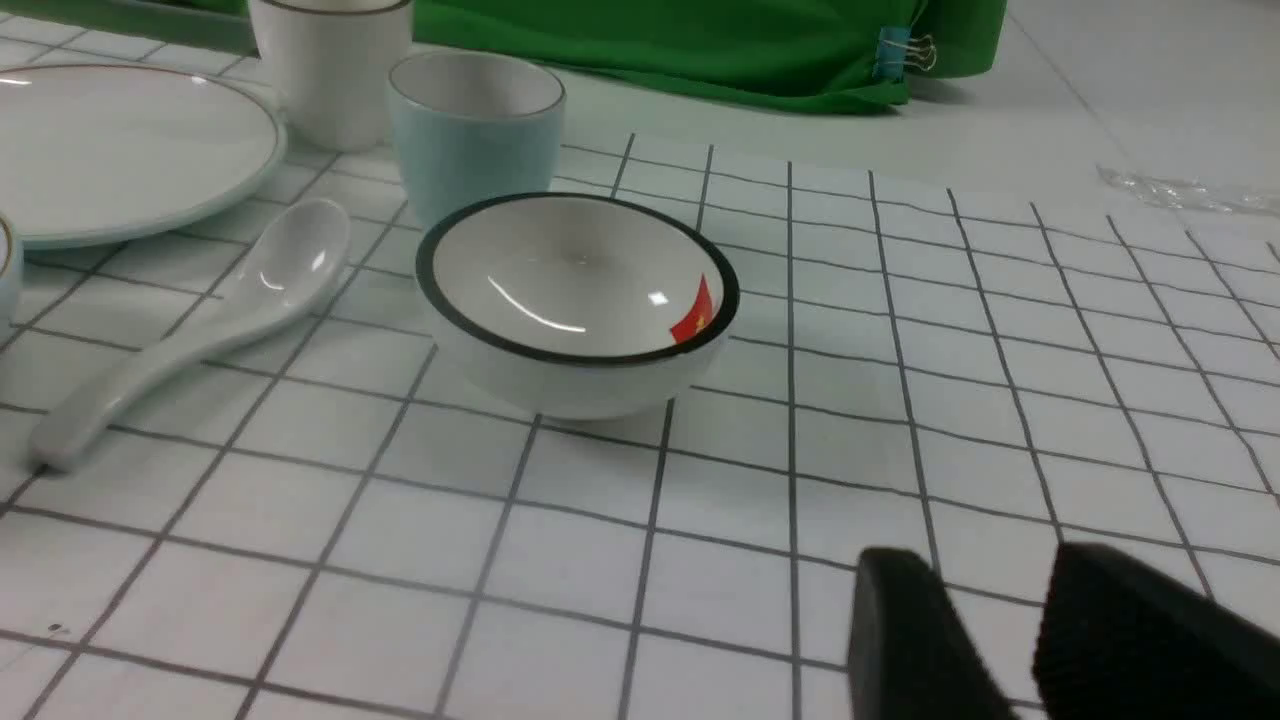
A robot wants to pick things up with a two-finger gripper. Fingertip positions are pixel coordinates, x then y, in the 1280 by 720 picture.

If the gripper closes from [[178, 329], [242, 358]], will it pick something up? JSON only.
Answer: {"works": true}

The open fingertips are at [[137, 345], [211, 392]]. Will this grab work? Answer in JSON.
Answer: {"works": true}

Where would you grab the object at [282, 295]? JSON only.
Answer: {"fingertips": [[169, 326], [251, 362]]}

